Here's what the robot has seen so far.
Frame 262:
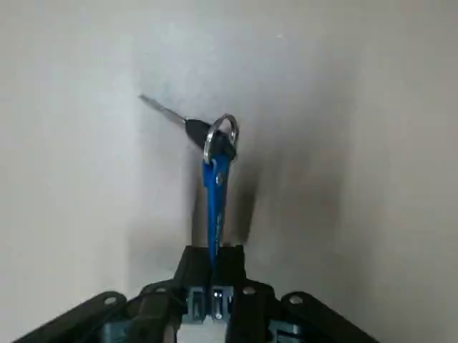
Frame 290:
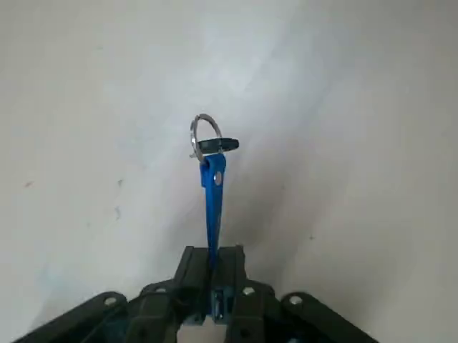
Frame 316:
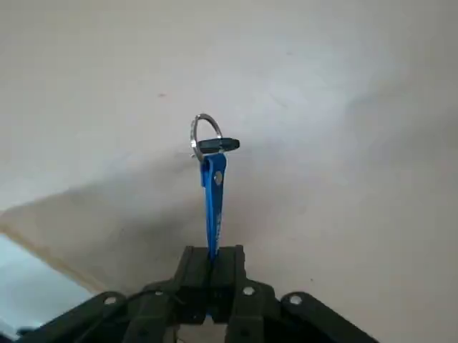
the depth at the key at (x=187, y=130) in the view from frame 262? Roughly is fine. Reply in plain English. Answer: Close to 6 in.
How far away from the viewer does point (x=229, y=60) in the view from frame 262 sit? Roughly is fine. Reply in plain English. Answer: Its depth is about 6 in.
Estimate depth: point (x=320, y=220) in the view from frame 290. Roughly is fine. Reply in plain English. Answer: Around 12 in.
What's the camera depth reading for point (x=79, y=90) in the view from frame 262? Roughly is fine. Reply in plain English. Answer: It's about 6 in away.
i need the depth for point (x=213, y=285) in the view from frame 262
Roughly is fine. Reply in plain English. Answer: I'd say 4 in.
